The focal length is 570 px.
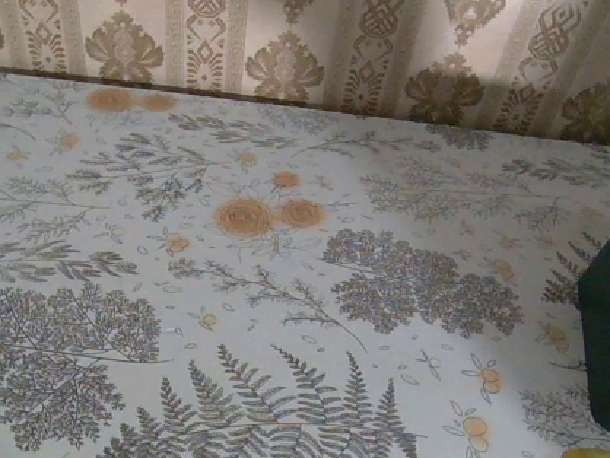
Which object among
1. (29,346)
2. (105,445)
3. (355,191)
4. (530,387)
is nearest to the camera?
(105,445)

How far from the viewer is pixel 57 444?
25.7cm

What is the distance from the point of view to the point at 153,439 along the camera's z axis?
26.7 centimetres

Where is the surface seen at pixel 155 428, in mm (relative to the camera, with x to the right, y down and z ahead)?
(-75, 99, 271)

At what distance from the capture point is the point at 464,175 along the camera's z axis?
1.556 feet

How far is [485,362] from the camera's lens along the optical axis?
335 mm

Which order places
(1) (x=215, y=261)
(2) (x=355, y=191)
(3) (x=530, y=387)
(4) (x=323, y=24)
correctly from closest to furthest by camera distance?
(3) (x=530, y=387) < (1) (x=215, y=261) < (2) (x=355, y=191) < (4) (x=323, y=24)

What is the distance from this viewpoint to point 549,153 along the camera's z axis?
0.517 m

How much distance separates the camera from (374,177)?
455 millimetres

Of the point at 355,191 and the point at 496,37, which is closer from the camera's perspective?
the point at 355,191

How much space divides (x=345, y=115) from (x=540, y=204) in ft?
0.585

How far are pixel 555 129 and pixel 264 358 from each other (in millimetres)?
380

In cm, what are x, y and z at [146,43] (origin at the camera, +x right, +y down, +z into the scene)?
(-13.8, -16.1, 49.7)

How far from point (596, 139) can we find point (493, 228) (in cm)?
19.9

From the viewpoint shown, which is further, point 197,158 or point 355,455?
point 197,158

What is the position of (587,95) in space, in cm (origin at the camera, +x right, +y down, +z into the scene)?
(24.5, -11.5, 52.7)

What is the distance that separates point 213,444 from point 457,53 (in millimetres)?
384

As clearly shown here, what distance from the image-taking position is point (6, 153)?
41.3cm

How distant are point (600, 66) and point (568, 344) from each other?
0.896 ft

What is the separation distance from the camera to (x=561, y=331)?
0.363m

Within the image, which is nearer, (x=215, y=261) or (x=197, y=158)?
(x=215, y=261)

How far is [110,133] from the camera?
1.477 ft

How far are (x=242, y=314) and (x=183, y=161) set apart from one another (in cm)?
15.5
